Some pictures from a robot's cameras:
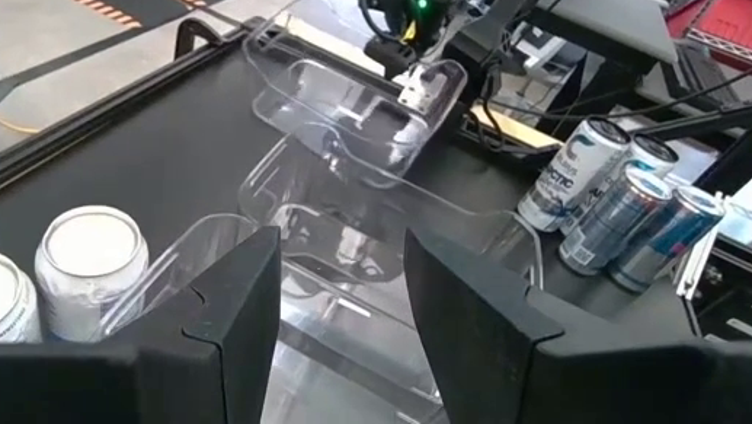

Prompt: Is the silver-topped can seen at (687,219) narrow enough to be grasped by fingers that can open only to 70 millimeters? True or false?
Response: true

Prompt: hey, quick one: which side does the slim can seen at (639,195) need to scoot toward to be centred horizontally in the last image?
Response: left

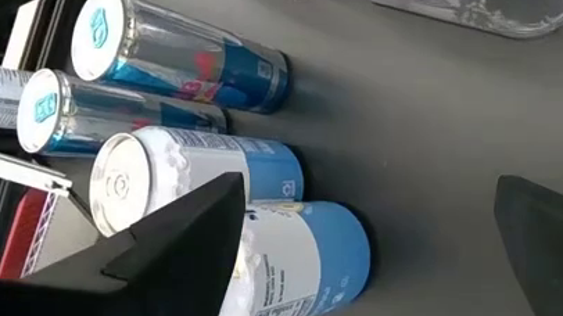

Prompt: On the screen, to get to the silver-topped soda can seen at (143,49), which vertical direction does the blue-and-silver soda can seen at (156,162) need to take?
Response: up

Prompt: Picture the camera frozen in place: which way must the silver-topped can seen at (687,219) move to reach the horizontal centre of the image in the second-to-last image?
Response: left

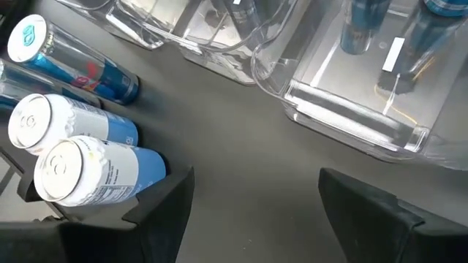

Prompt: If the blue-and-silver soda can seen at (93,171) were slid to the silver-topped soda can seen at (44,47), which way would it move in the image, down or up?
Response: up

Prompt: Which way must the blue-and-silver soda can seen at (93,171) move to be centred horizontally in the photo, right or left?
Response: right

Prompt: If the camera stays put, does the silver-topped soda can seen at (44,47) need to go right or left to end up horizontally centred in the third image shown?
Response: right

